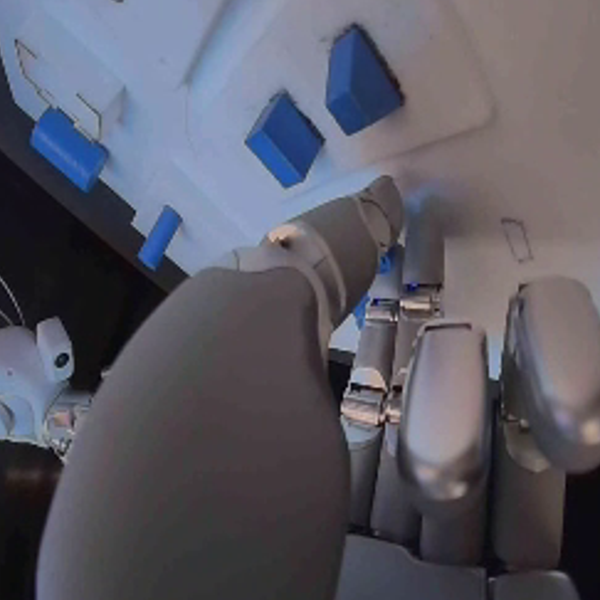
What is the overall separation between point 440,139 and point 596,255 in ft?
0.23

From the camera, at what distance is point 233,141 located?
0.510 ft

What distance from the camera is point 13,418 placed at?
300 mm

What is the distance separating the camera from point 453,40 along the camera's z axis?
0.07 m

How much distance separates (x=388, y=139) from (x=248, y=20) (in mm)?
58

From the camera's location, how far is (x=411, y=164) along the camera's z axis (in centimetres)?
11.7

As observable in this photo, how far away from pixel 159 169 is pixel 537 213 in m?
0.22

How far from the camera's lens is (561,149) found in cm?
7.8

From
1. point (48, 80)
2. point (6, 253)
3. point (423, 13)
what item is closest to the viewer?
point (423, 13)

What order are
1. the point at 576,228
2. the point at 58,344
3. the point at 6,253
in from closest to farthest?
the point at 576,228 → the point at 58,344 → the point at 6,253

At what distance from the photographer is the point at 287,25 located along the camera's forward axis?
0.09 meters

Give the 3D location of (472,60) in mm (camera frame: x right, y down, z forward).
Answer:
(45, -52, 74)

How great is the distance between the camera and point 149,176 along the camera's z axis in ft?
0.80

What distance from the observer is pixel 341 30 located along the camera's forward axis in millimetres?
82

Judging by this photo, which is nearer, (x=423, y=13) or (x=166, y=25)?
(x=423, y=13)

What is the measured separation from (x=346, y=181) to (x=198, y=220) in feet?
0.42

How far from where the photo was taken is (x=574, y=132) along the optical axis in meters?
0.07

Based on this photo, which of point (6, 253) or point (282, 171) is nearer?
point (282, 171)

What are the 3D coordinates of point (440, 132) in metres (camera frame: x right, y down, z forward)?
(0.042, -0.041, 0.091)

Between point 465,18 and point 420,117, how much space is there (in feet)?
0.09

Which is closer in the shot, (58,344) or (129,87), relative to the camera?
(129,87)

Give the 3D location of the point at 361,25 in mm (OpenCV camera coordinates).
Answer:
(16, -59, 78)

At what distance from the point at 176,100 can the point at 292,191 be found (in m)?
0.07
